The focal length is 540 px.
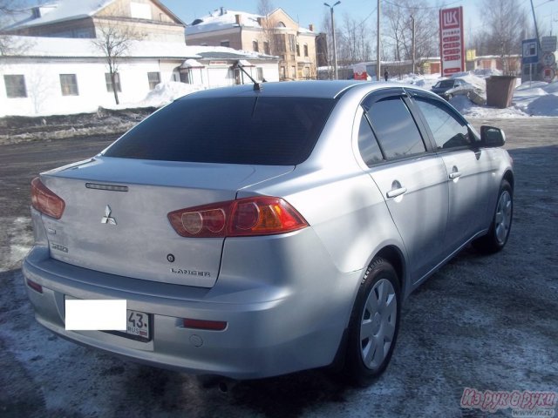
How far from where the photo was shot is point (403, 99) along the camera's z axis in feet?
12.3

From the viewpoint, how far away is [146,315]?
2391 millimetres

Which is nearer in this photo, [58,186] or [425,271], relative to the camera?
[58,186]

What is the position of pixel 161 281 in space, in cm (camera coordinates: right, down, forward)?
(-53, 33, 244)

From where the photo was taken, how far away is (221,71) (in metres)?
44.4

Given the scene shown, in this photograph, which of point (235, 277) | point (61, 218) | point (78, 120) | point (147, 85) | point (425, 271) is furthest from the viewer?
point (147, 85)

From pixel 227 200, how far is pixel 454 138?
8.39 ft

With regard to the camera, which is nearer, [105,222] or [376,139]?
[105,222]

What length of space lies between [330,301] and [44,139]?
71.1ft

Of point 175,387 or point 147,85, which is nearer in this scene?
point 175,387

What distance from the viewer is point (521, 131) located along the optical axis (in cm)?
1680

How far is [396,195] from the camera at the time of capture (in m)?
3.08

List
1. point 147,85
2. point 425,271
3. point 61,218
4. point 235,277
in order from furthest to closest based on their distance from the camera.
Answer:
point 147,85 → point 425,271 → point 61,218 → point 235,277

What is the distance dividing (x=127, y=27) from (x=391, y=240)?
41.2 m

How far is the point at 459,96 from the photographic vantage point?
27719mm

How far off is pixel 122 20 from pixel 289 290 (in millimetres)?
50349

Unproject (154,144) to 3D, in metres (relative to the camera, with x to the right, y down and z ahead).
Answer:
(-0.72, -0.37, 3.14)

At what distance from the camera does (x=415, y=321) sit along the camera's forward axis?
12.1 ft

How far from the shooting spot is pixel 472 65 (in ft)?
243

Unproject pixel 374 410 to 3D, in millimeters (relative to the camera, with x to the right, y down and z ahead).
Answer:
(476, 1005, 2688)

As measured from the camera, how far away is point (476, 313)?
3771 millimetres

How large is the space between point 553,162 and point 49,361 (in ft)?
32.5

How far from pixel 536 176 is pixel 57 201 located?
824 cm
